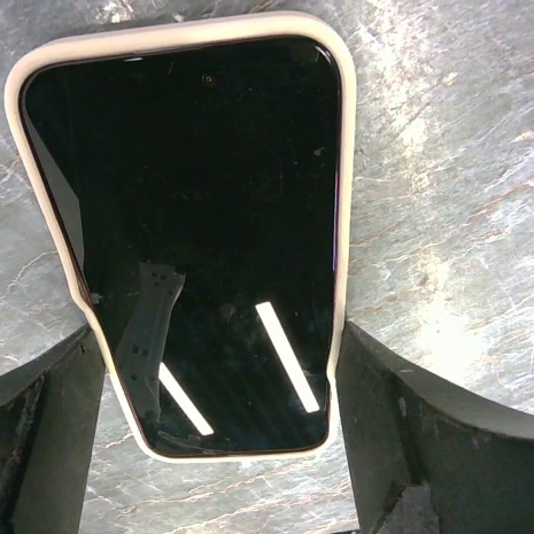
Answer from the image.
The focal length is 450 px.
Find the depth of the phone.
0.106 m

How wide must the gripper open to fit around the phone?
0.081 m

